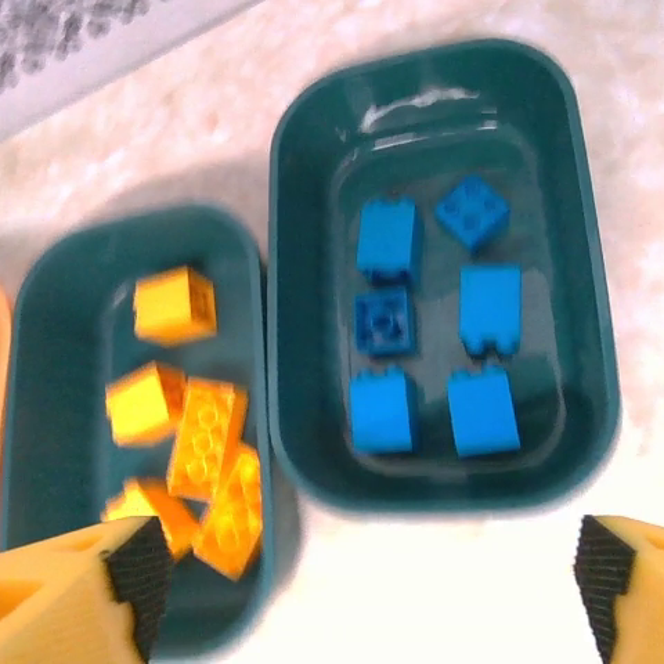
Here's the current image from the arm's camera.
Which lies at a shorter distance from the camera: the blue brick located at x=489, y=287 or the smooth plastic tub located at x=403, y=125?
the blue brick

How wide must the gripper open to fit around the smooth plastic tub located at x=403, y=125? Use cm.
16.5 centimeters

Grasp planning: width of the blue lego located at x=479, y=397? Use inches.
1.2 inches

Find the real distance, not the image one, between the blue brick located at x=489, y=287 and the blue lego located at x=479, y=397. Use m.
0.059 meters

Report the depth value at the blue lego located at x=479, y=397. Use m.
0.281 meters

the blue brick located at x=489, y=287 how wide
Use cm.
3.2 centimeters

